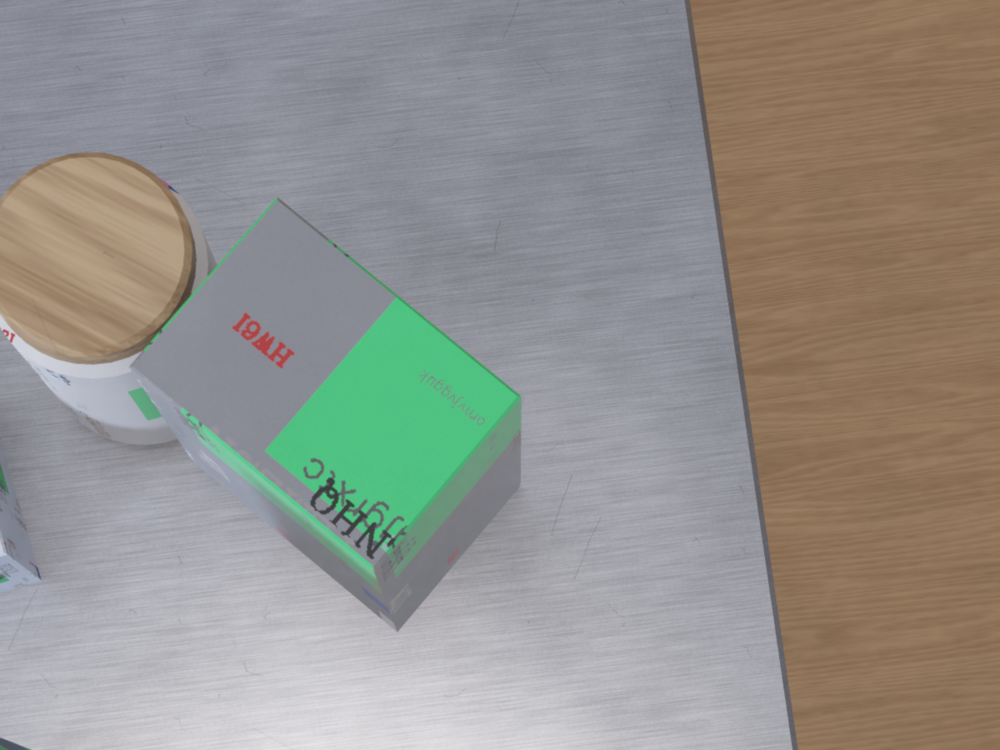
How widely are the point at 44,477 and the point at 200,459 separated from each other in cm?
6.6

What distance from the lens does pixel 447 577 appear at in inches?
36.46

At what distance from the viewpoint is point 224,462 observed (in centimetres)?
83.0

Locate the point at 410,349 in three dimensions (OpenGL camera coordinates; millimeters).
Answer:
(-24, 7, -779)

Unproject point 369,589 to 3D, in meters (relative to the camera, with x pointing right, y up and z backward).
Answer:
(-0.038, -0.063, -0.843)

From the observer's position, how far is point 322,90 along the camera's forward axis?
3.142 ft

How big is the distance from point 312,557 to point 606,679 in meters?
0.102

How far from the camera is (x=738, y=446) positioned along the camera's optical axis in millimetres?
934

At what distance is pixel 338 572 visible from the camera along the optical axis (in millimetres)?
877

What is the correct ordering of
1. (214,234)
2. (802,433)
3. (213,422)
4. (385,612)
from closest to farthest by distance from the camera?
(213,422) → (385,612) → (214,234) → (802,433)

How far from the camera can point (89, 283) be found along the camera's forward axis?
80.3 cm

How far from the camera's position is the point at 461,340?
0.941 m

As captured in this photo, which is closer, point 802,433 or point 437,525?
point 437,525

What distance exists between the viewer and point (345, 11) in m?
0.963

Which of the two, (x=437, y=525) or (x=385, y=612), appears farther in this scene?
(x=385, y=612)

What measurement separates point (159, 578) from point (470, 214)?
15.7cm

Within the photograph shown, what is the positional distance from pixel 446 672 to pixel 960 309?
76.2 cm

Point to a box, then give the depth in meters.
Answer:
(337,412), 0.776 meters
